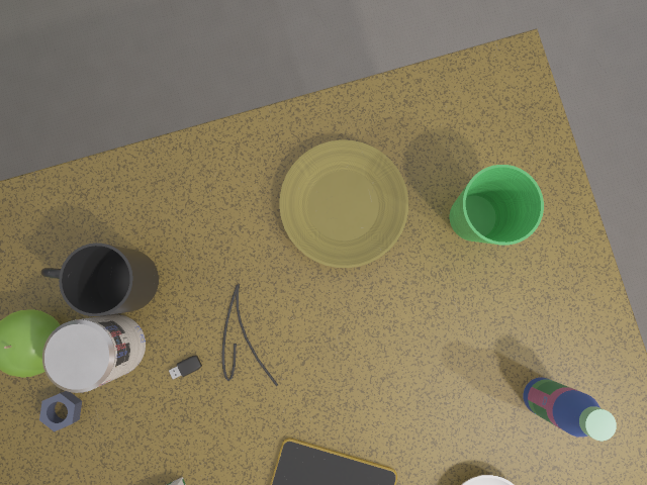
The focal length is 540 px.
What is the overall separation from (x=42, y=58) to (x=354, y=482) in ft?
5.035

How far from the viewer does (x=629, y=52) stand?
163.3 centimetres

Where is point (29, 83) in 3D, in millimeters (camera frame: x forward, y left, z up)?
(1596, 864, 469)

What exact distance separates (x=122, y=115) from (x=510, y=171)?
131.5 cm

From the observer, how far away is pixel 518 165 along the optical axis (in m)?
0.688

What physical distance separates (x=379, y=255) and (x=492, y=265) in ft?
0.480

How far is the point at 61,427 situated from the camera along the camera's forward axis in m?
0.633

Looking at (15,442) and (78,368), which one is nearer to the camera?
(78,368)

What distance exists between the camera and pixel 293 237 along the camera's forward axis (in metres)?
0.654

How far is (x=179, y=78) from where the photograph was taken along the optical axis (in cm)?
160.4

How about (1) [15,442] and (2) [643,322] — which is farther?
(2) [643,322]

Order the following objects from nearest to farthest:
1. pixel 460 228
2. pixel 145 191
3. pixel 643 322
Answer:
pixel 460 228, pixel 145 191, pixel 643 322

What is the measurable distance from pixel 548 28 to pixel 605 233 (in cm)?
118.9

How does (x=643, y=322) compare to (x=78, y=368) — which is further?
(x=643, y=322)

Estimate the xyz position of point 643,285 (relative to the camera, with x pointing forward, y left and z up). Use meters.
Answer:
(1.578, -0.931, -0.125)

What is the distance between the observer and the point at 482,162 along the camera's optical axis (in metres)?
0.687

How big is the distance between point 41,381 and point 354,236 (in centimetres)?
41.8

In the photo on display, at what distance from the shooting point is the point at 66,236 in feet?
2.202

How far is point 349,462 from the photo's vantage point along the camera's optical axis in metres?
0.647

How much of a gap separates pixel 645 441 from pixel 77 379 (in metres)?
0.661

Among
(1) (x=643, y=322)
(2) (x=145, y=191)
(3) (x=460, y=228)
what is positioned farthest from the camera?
(1) (x=643, y=322)

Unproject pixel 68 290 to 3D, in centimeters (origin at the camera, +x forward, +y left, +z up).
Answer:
(58.3, 27.4, -5.2)

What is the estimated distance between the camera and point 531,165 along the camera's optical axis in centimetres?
68.8
